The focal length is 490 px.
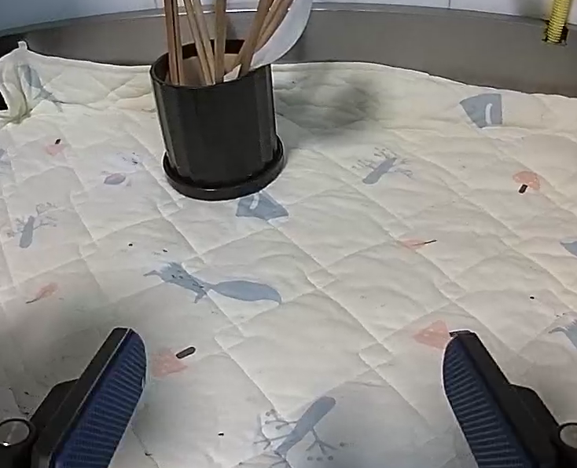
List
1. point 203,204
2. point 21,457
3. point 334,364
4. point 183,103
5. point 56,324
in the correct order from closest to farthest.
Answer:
point 21,457
point 334,364
point 56,324
point 183,103
point 203,204

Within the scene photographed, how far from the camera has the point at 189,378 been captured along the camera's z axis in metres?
0.293

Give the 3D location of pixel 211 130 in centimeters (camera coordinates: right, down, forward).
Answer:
(-6.1, -8.2, 37.4)

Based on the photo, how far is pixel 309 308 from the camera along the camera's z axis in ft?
1.078

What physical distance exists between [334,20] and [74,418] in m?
0.468

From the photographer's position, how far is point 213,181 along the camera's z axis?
0.412m

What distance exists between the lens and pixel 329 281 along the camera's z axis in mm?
346

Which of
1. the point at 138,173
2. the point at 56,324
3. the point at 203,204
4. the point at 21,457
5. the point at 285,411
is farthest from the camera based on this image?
the point at 138,173

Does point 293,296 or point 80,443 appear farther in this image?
point 293,296

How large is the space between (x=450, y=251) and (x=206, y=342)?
193 mm

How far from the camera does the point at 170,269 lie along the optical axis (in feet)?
1.185

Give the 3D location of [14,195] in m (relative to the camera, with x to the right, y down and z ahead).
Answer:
(-0.283, -0.036, 0.440)

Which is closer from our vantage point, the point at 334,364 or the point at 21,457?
the point at 21,457

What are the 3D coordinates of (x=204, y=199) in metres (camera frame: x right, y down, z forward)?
(-0.073, -0.030, 0.418)

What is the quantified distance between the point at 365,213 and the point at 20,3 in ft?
1.681

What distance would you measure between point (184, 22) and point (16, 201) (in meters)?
0.255

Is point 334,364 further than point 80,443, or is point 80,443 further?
point 334,364

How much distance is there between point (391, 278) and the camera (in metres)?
0.344

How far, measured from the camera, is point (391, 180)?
1.389 ft

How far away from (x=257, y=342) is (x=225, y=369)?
2.8cm

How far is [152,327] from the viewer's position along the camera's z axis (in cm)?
32.3

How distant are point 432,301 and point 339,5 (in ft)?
1.074

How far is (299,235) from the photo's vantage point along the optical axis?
0.382 m
